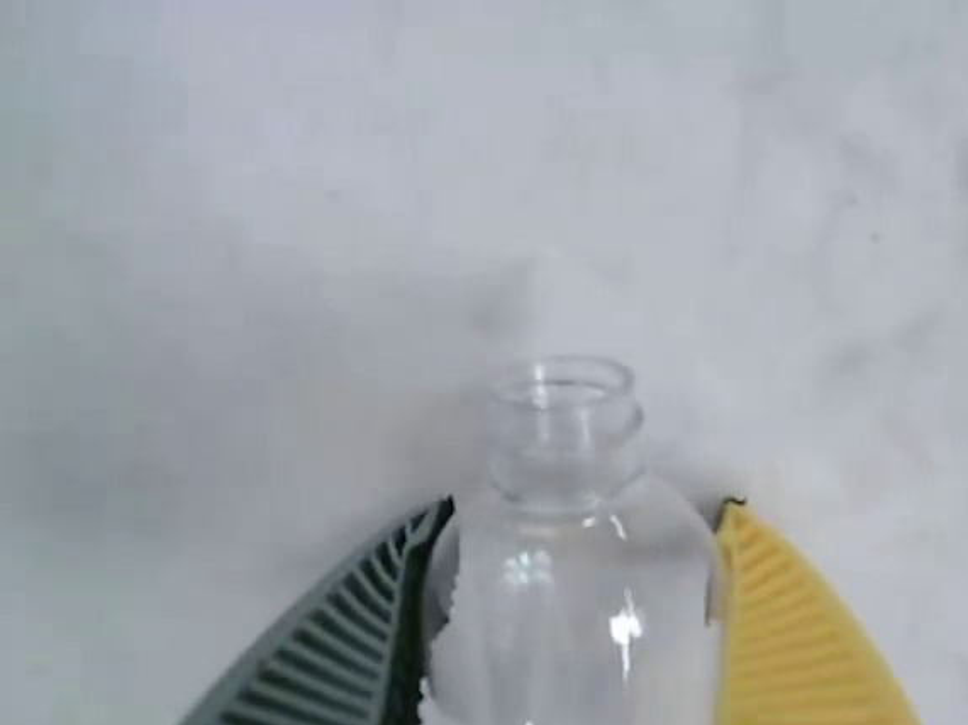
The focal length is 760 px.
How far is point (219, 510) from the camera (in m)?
0.123
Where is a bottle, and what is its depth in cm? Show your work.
Pixel: (587, 592)
Edge pixels: (456, 585), (719, 585)
Apparent span = 719 - 456 = 263 px
Real span ≈ 3.7 cm
Depth = focal length × real span / apparent span = 760 × 3.7 / 263 = 10.7 cm
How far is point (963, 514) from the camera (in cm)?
12.5
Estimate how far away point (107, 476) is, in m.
0.121
